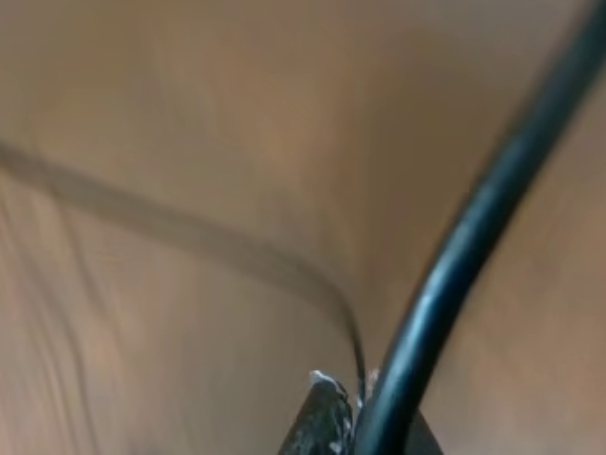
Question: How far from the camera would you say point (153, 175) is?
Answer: 629 millimetres

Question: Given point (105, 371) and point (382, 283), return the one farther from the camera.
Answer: point (105, 371)

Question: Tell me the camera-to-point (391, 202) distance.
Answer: 445 millimetres

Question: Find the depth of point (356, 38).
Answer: 558 millimetres

